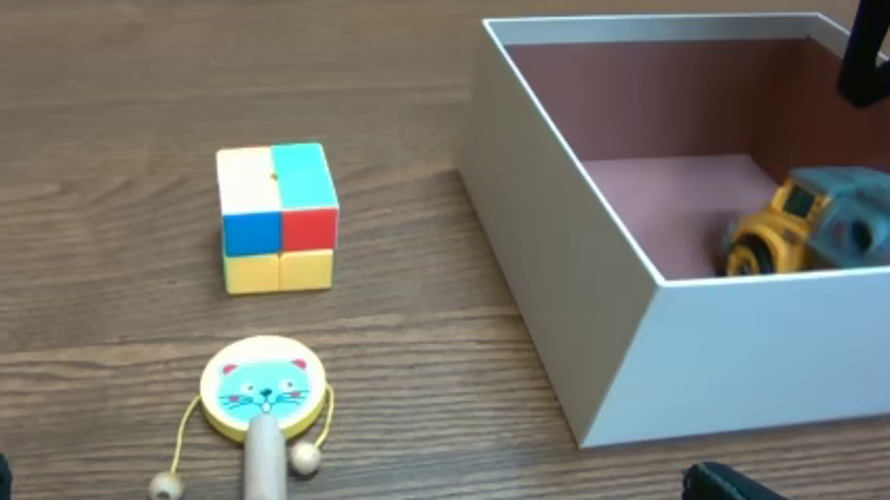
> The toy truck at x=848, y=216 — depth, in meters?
About 0.276 meters.
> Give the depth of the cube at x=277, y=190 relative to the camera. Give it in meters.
About 0.298 meters.
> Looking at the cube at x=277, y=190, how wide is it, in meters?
About 0.049 meters.
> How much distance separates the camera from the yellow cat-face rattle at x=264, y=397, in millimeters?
About 266 millimeters.
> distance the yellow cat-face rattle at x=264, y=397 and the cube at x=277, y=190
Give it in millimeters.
About 89 millimeters.
